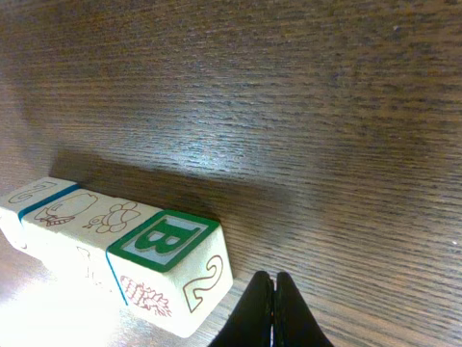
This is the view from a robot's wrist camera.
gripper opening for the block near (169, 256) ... 41 mm
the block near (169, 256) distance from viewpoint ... 103 mm
